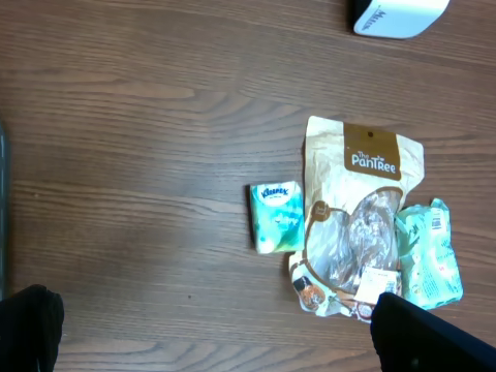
### Relative to the gripper, how far over to the left or right is the small Kleenex pack? (Unit: centimetres)
7 centimetres to the right

### What is the distance that the fingertips are from the brown Pantree pouch? (Unit: centimetres)
approximately 34 centimetres

### Relative to the gripper, how far over to the left or right is the teal packet? (Unit: centimetres)
25 centimetres to the right

### Along the gripper's pointing direction, would the teal packet lie beyond a 10 centimetres advance? (yes/no)
yes

